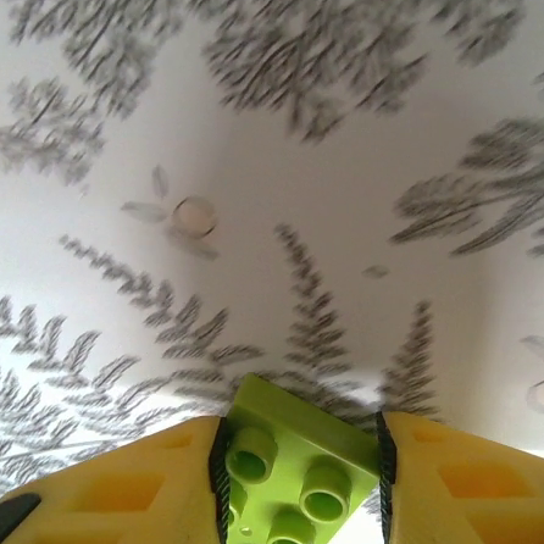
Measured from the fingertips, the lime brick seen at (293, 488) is 12 millimeters away.
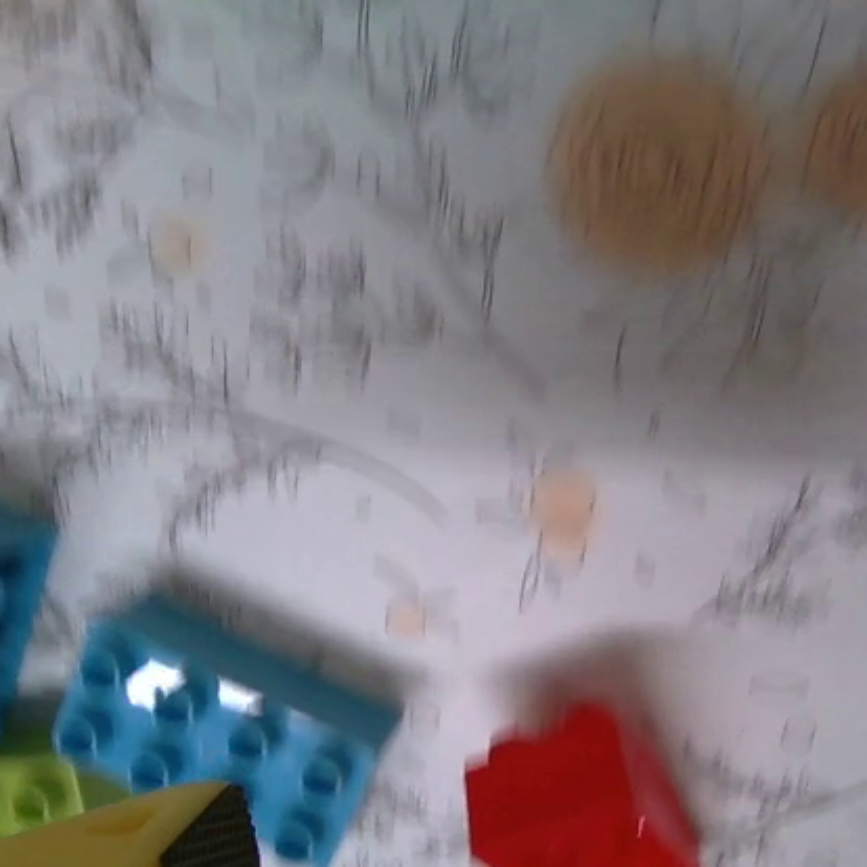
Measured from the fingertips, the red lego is 58 millimeters away.
